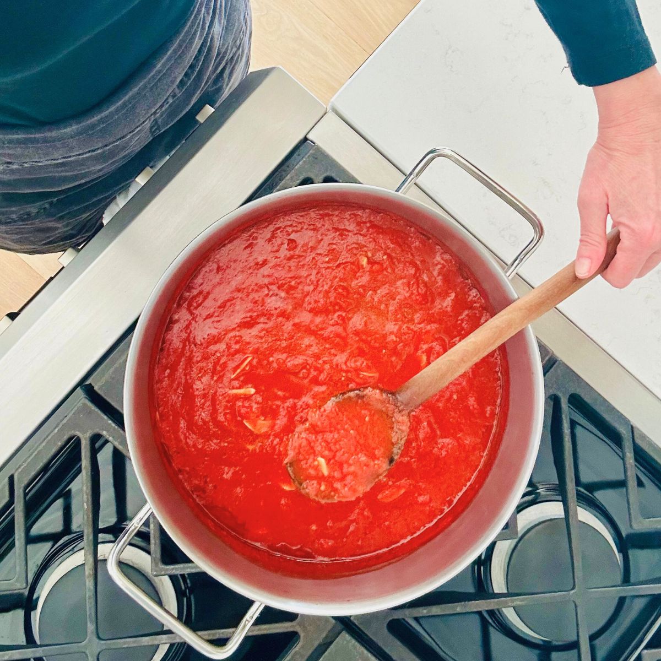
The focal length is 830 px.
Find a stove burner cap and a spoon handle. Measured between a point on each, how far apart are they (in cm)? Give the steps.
Stove burner cap: at (554, 570), depth ≈ 66.3 cm
Spoon handle: at (498, 329), depth ≈ 55.5 cm
Difference in the image plane ≈ 20.4 cm
Depth difference = 66.3 − 55.5 = 10.8 cm
Total distance = √(difference in the image plane² + depth difference²) = √(20.4² + 10.8²) = 23.1 cm
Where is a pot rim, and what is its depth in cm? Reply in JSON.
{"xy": [302, 602], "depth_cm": 56.9}
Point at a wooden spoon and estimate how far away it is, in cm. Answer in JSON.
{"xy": [383, 416], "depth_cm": 57.0}
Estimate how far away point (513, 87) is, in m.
0.68
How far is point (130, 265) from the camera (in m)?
0.62
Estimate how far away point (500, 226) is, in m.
0.67
